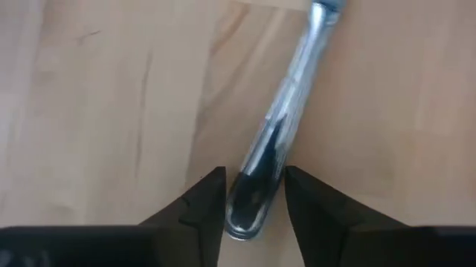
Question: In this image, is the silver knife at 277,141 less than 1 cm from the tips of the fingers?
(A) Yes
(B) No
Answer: B

